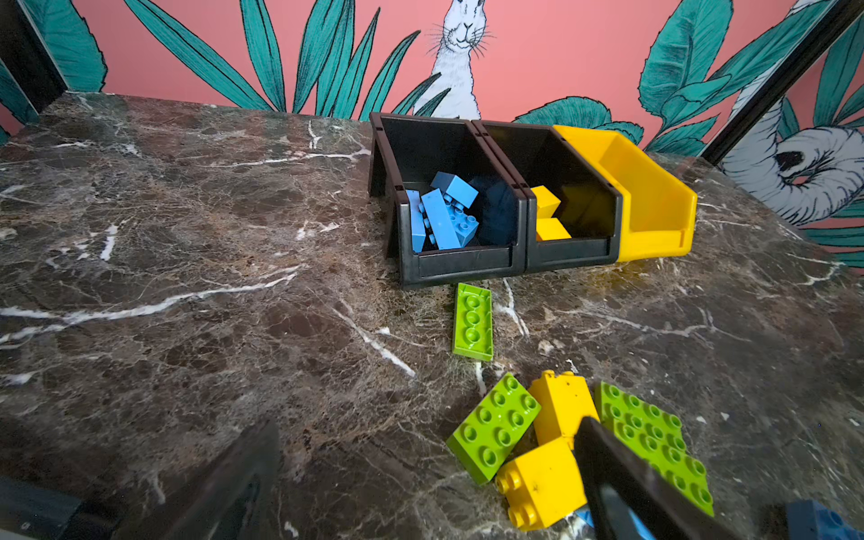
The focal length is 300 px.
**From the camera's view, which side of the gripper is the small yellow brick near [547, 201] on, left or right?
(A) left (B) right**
B

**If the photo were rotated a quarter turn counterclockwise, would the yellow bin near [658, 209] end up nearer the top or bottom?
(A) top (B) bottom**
A

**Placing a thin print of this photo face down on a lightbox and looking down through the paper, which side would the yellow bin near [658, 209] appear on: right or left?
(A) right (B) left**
B

